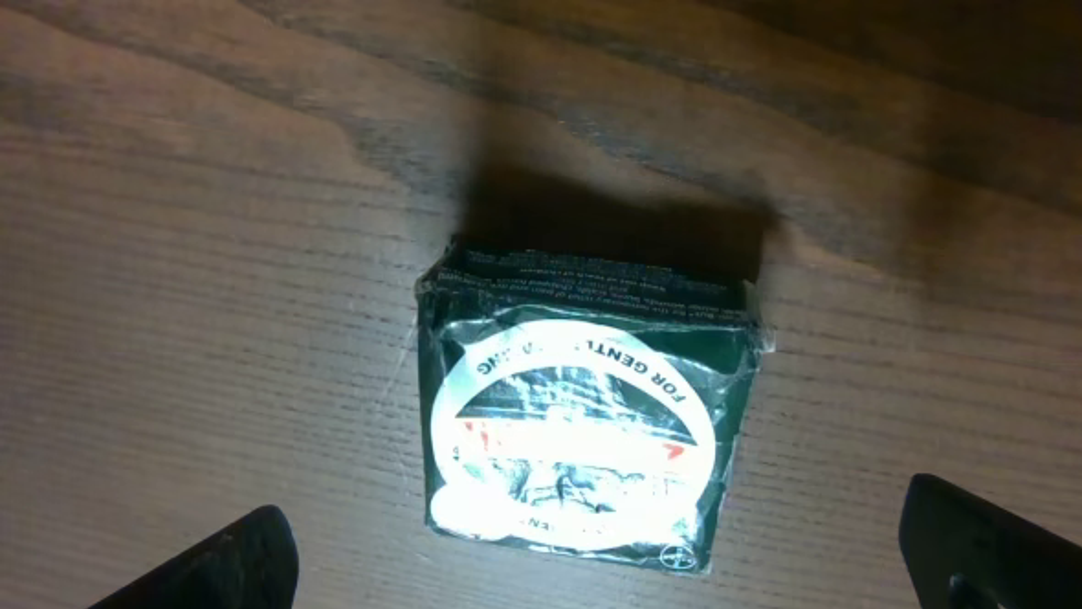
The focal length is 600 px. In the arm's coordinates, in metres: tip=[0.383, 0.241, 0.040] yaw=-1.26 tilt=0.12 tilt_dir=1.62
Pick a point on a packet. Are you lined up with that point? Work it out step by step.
Packet: pixel (593, 354)
Where the gripper would land: (595, 460)
Offset right in the image ≈ -0.001 m
Offset up in the image ≈ 0.023 m
Image right, in the arm's axes = (cos(yaw), sin(yaw)) = (cos(-1.26), sin(-1.26)) = (0.306, -0.952)
Image up, in the arm's axes = (-sin(yaw), cos(yaw)) = (0.952, 0.306)
Move = offset right × image right + offset up × image up = -0.001 × (0.306, -0.952) + 0.023 × (0.952, 0.306) = (0.022, 0.008) m
Goal = tip + move = (0.383, 0.241) + (0.022, 0.008) = (0.405, 0.249) m
Distance to move = √(0.022² + 0.008²) = 0.023 m
Lined up (within 0.02 m)? 0.023 ≥ 0.02, so no
